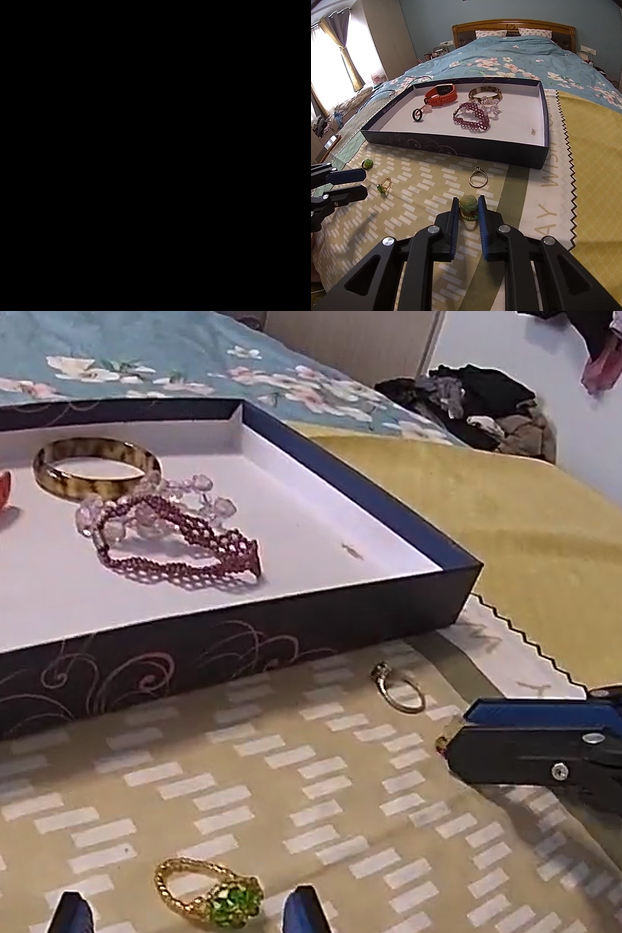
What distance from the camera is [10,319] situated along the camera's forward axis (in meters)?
0.970

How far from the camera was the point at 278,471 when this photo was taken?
1.169 feet

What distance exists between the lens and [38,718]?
16.3 centimetres

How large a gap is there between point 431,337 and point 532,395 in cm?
46.6

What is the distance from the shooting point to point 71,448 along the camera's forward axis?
31.3cm

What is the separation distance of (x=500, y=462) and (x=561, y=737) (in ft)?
1.338

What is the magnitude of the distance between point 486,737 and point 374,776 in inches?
1.47

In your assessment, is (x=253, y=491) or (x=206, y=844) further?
(x=253, y=491)

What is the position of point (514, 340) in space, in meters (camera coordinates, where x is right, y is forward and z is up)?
(0.634, 1.769, 0.857)

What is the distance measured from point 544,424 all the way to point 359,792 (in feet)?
5.832

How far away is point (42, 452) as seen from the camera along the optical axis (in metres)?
0.290

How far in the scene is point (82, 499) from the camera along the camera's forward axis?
264mm

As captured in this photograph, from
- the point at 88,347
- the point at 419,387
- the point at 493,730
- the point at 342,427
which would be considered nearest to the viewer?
the point at 493,730

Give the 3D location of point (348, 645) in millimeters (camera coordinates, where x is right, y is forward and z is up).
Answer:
(14, 239, -8)

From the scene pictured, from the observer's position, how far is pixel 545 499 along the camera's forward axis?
1.638 feet

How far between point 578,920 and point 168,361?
0.930 m

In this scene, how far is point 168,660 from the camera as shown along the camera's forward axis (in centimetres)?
18.3

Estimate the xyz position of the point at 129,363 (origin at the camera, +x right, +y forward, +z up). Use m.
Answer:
(-0.243, 0.865, 0.384)

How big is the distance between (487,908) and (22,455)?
0.283 metres

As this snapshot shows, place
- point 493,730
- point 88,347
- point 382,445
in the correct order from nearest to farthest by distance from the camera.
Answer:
point 493,730
point 382,445
point 88,347

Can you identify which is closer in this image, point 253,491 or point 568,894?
point 568,894

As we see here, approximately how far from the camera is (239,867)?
152 millimetres

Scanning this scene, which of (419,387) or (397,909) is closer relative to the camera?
(397,909)
